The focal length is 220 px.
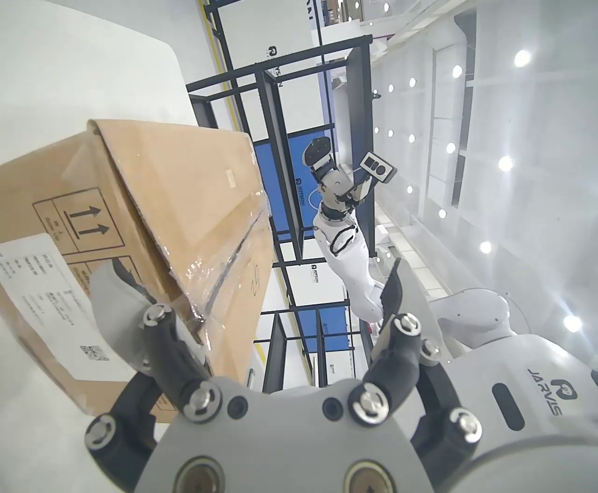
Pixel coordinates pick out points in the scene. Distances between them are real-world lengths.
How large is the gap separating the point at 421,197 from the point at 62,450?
5.535m

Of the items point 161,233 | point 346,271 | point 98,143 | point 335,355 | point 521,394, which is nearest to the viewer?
point 98,143

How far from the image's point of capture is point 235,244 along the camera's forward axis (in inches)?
9.22

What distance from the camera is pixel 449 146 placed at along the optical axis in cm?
385.9

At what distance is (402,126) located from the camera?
485.2cm

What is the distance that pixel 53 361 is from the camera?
0.570 feet

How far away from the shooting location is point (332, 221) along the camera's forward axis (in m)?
0.485

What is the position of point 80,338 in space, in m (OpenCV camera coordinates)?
(-0.153, 0.065, 0.157)

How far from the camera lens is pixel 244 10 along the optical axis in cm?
213.3

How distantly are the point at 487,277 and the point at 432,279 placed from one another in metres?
0.848

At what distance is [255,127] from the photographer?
9.077ft

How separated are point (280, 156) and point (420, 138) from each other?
487.8 cm

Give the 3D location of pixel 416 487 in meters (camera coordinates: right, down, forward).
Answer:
(0.027, 0.050, 0.042)

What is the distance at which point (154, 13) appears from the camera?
1.350m

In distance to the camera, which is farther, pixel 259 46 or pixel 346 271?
pixel 259 46

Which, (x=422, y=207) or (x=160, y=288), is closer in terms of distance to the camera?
(x=160, y=288)

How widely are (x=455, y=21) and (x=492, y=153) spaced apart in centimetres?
211.4

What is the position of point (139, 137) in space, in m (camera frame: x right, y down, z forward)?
(-0.080, -0.062, 0.118)

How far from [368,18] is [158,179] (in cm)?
554.6

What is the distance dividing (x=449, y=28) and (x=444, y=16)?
19.1 cm

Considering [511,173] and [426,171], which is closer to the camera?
[511,173]

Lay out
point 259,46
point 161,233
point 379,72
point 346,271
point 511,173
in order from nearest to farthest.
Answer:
point 161,233
point 346,271
point 259,46
point 511,173
point 379,72

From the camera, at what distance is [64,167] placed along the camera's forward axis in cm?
10.1
